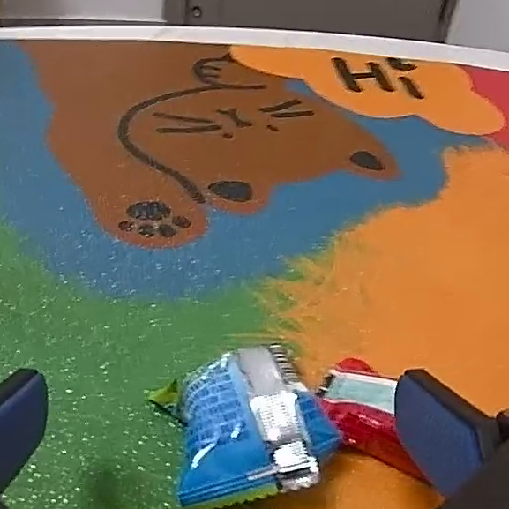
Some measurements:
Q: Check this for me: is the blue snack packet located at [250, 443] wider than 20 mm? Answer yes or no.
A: Yes.
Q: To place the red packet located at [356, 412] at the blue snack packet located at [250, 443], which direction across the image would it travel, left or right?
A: left
